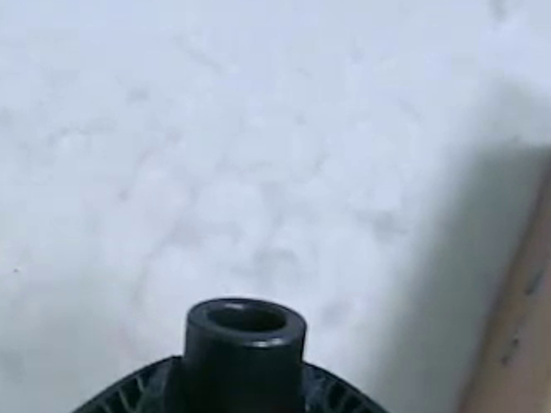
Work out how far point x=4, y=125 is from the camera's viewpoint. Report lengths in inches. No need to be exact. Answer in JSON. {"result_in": 9}
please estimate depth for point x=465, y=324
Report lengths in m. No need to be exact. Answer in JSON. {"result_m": 0.22}
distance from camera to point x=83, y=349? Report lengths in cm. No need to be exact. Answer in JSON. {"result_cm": 19}
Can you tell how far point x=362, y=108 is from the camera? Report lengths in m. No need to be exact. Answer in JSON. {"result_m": 0.26}
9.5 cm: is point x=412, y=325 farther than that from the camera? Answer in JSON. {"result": true}
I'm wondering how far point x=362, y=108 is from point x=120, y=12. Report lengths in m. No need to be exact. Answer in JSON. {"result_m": 0.09}
